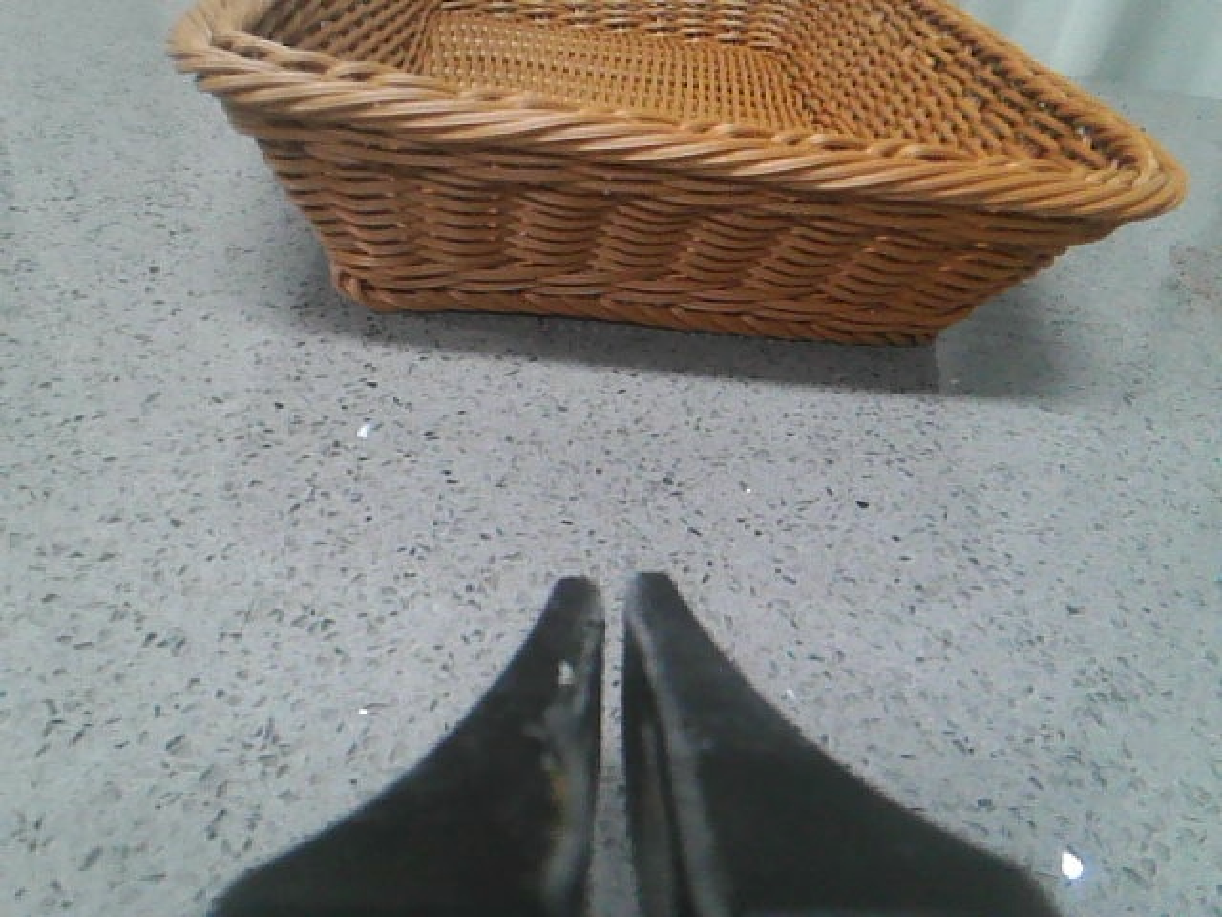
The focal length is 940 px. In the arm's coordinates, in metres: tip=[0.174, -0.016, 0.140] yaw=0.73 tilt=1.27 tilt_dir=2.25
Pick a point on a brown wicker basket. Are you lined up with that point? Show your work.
Brown wicker basket: pixel (671, 172)
Where the gripper would land if it went straight down: (560, 844)
Offset right in the picture ≈ 0.010 m
Offset up in the picture ≈ 0.121 m
Picture right, in the arm's axes = (cos(yaw), sin(yaw)) = (cos(0.73), sin(0.73)) = (0.745, 0.667)
Picture up, in the arm's axes = (-sin(yaw), cos(yaw)) = (-0.667, 0.745)
Move = offset right × picture right + offset up × picture up = 0.010 × (0.745, 0.667) + 0.121 × (-0.667, 0.745) = (-0.073, 0.097) m
New position = tip + move = (0.174, -0.016) + (-0.073, 0.097) = (0.101, 0.081) m
Length of the move = √((-0.073)² + 0.097²) = 0.121 m
Lined up (within 0.02 m)? 0.121 ≥ 0.02, so no
